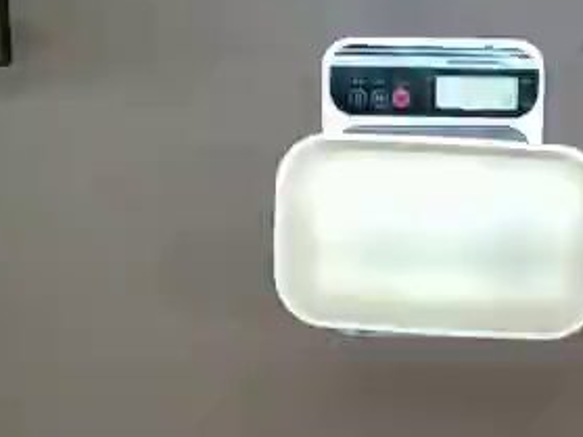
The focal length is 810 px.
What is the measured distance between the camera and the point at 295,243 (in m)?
0.516

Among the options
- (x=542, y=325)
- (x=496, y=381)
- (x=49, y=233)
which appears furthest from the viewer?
(x=49, y=233)

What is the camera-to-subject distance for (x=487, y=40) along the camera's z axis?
0.529 metres

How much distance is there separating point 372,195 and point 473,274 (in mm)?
84

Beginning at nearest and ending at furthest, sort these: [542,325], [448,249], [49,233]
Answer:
[542,325]
[448,249]
[49,233]

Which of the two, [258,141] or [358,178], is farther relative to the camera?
[258,141]

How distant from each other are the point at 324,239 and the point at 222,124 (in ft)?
0.378

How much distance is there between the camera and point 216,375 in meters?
0.617

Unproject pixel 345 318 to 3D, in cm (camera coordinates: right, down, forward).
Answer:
(3.4, 6.2, 50.0)

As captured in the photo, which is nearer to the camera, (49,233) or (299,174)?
(299,174)

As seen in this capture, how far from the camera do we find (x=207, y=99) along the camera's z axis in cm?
58.7

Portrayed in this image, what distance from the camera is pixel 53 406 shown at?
64.6 centimetres

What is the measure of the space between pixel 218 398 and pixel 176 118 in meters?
0.208

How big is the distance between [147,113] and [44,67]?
0.078 m

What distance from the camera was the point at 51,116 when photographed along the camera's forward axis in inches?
24.08

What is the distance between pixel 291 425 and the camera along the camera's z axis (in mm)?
611

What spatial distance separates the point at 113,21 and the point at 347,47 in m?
0.165

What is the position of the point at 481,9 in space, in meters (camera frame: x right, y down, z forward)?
(0.128, -0.141, 0.541)

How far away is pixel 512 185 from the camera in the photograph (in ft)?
1.645

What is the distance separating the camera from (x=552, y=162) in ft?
1.576

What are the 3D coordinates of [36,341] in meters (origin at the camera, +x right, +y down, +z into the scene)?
(-0.188, 0.093, 0.640)

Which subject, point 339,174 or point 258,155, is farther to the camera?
point 258,155

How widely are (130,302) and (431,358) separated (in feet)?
0.739
